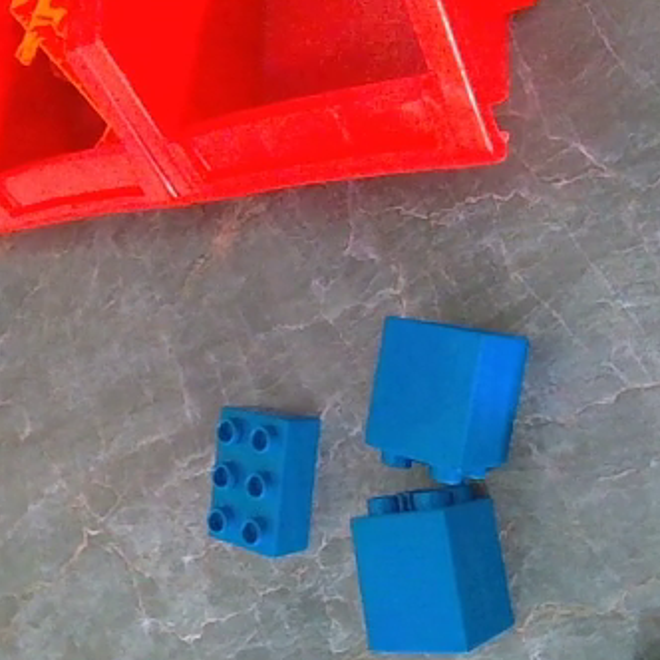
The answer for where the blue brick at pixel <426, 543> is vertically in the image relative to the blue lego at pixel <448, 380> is down.
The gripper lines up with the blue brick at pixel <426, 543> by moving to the right.
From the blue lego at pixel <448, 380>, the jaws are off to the left as seen in the photo.
